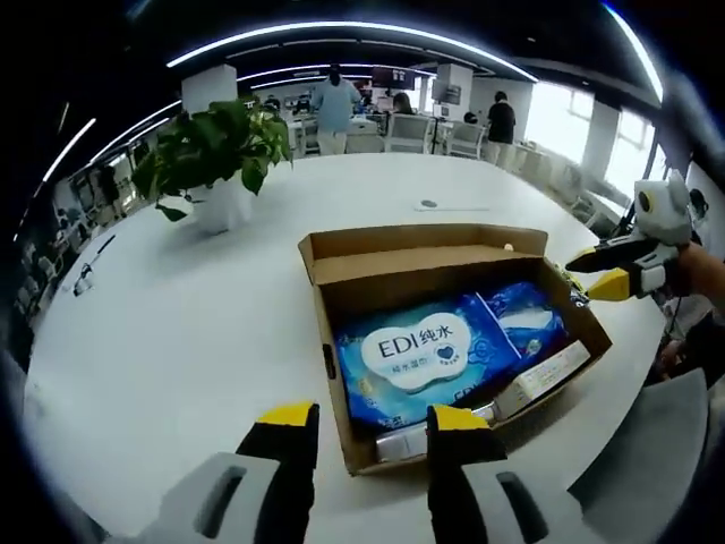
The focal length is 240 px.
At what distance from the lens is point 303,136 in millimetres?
2358

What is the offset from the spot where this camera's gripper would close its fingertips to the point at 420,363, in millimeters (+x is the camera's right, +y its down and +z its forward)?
(46, 11, 85)

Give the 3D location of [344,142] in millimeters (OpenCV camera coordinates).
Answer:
(-332, -1775, 2346)

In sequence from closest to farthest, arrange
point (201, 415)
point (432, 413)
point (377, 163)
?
point (432, 413) < point (201, 415) < point (377, 163)

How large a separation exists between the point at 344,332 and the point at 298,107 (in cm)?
580.2

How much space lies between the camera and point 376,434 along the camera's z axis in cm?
17.6

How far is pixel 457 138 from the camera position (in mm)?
2501

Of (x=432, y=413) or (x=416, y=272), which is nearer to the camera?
(x=432, y=413)

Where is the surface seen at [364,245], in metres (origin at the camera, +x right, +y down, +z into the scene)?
(-0.014, -0.075, 0.354)

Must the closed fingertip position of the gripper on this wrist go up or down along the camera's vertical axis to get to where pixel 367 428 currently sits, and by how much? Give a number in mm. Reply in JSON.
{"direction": "down", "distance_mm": 59}

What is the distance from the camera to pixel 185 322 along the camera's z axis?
272mm

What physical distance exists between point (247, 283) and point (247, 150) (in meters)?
0.268

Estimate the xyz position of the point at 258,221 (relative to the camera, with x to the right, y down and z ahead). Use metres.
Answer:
(-0.256, -0.165, 0.471)

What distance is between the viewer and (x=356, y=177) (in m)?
0.672

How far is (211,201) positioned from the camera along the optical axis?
0.375 meters

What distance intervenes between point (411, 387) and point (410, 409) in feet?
0.067

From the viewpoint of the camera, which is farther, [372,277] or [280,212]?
[280,212]

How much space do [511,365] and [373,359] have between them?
139 mm

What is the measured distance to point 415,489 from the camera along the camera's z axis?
159 mm

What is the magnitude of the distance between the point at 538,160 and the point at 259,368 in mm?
4966

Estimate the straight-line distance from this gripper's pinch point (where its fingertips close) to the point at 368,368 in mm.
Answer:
86

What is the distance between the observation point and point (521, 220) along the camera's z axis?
1.782 feet

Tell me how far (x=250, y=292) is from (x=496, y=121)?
3.522 meters

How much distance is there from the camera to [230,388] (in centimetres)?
21.7

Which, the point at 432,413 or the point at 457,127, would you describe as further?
the point at 457,127

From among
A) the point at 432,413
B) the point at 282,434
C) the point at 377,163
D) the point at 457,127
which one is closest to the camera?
the point at 282,434

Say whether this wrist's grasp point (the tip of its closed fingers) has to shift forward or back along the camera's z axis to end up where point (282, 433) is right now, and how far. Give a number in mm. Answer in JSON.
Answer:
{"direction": "back", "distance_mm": 53}
